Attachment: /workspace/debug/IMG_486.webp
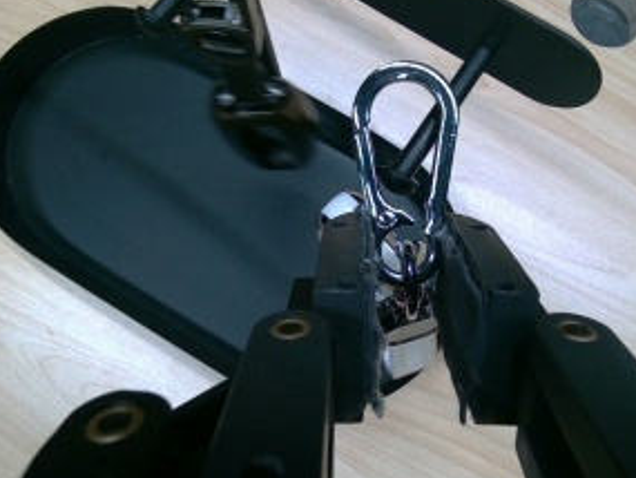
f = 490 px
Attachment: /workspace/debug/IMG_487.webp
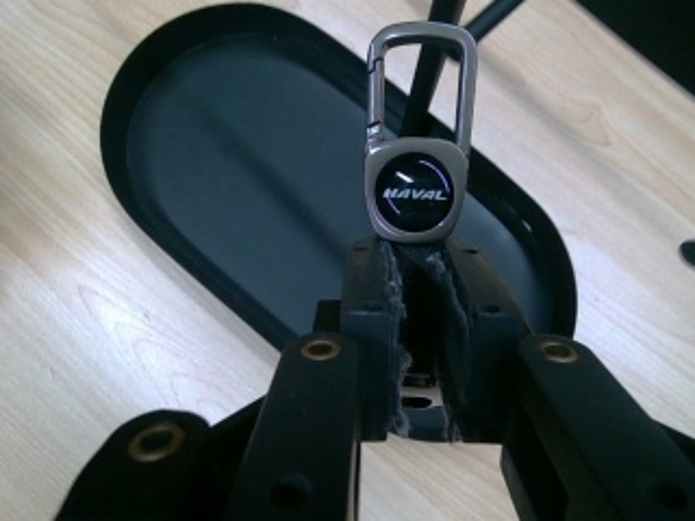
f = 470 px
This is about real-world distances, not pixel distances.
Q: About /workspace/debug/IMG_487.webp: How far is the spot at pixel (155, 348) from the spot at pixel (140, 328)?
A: Best guess: 15 mm.
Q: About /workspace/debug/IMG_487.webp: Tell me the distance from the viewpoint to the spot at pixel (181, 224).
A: That's 287 mm.
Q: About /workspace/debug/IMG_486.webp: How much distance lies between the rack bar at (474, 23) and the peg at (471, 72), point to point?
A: Around 12 mm.
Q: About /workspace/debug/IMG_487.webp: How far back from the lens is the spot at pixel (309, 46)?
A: Maybe 298 mm.
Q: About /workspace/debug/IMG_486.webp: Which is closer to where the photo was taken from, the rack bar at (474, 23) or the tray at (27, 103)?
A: the rack bar
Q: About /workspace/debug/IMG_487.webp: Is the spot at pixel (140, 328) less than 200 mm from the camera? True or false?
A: False.
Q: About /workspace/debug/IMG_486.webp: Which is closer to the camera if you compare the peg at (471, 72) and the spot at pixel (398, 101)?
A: The closer one is the peg at (471, 72).
